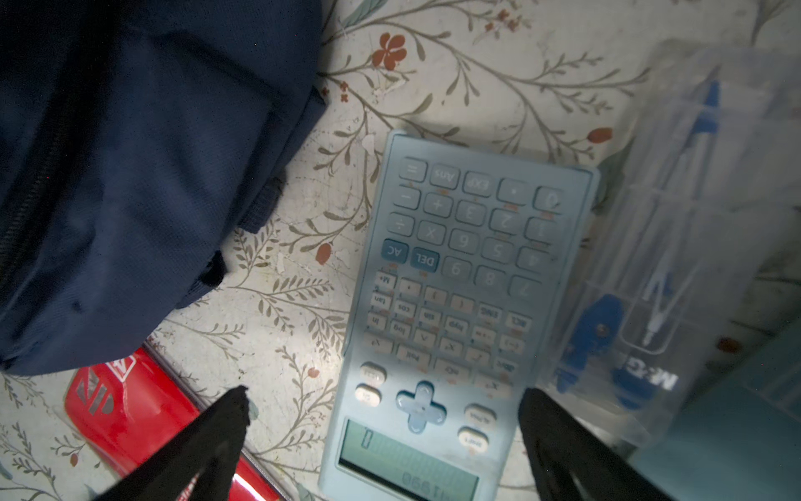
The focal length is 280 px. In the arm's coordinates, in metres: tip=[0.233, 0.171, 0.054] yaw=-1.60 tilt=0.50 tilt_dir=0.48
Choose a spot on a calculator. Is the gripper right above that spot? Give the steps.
Calculator: pixel (477, 221)
Going straight down, the gripper lands at: (402, 363)
Gap right in the picture ≈ 0.030 m
Gap up in the picture ≈ 0.058 m
Picture right, in the arm's axes = (cos(yaw), sin(yaw)) = (cos(-1.60), sin(-1.60)) = (-0.029, -1.000)
Picture up, in the arm's axes = (-sin(yaw), cos(yaw)) = (1.000, -0.029)
Move = gap right * picture right + gap up * picture up = 0.030 * (-0.029, -1.000) + 0.058 * (1.000, -0.029) = (0.057, -0.032) m
Goal = tip + move = (0.233, 0.171) + (0.057, -0.032) = (0.290, 0.139) m
Distance to move = sqrt(0.057^2 + (-0.032)^2) = 0.065 m
Lined up (within 0.02 m)? 0.065 >= 0.02, so no
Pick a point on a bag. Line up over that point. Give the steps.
Bag: pixel (162, 105)
Going straight down, the gripper lands at: (402, 363)
Gap right in the picture ≈ -0.071 m
Gap up in the picture ≈ 0.094 m
Picture right, in the arm's axes = (cos(yaw), sin(yaw)) = (cos(-1.60), sin(-1.60)) = (-0.029, -1.000)
Picture up, in the arm's axes = (-sin(yaw), cos(yaw)) = (1.000, -0.029)
Move = gap right * picture right + gap up * picture up = -0.071 * (-0.029, -1.000) + 0.094 * (1.000, -0.029) = (0.096, 0.068) m
Goal = tip + move = (0.233, 0.171) + (0.096, 0.068) = (0.329, 0.239) m
Distance to move = sqrt(0.096^2 + 0.068^2) = 0.118 m
Lined up to begin with (within 0.02 m)? 0.118 >= 0.02, so no
